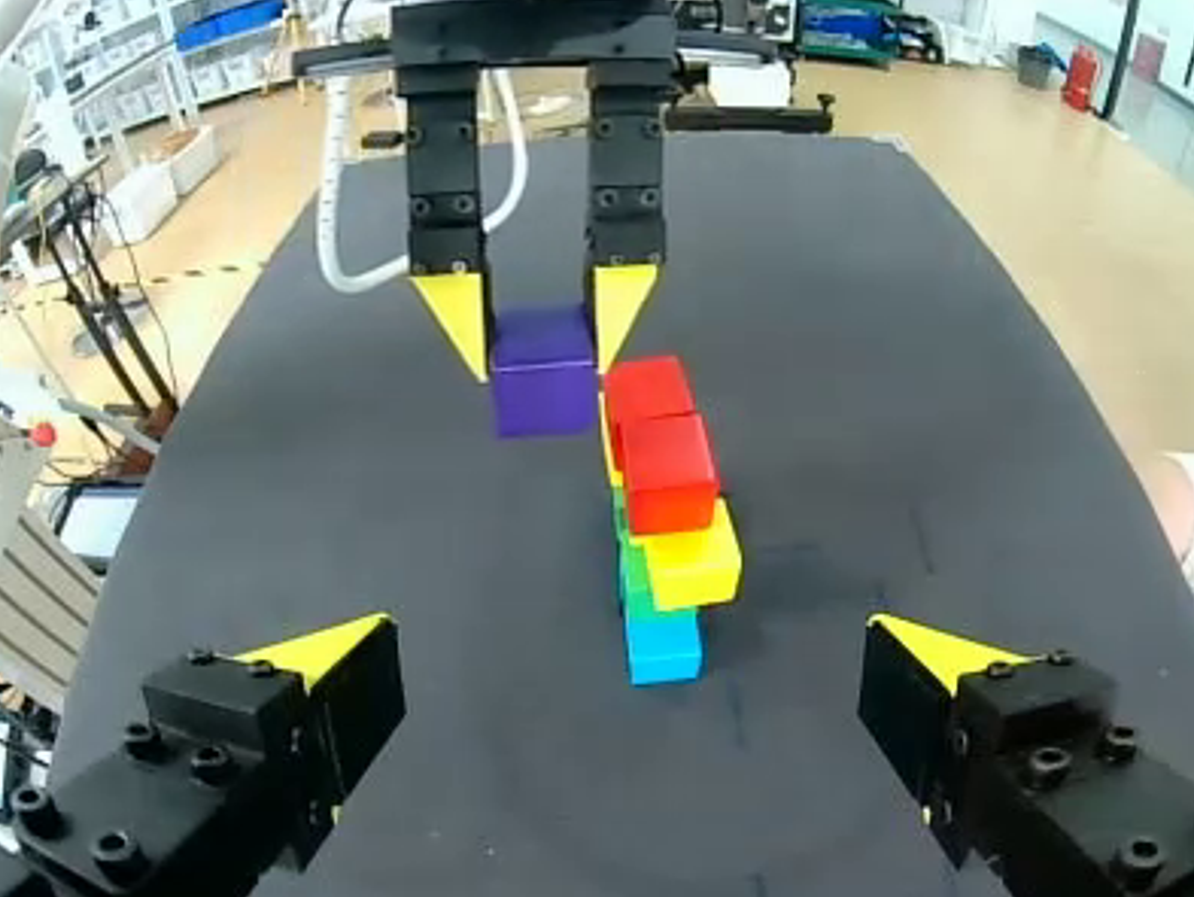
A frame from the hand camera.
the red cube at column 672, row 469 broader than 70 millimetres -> nope
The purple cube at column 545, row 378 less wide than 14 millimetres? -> nope
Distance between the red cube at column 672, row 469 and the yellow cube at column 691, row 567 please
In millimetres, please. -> 37
